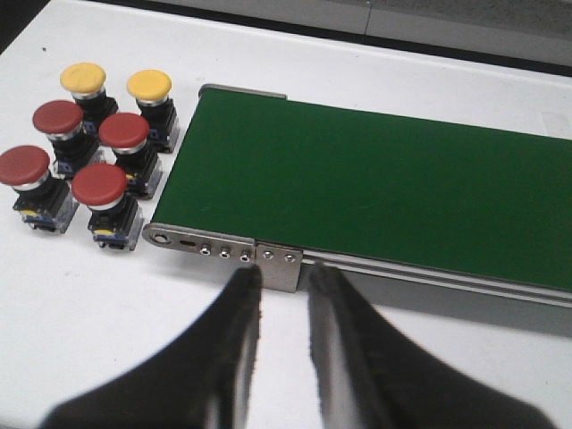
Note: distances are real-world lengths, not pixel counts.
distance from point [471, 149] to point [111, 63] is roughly 0.41m
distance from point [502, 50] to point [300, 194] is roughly 0.39m
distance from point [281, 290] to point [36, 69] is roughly 0.38m
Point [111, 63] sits 0.52m from the camera.
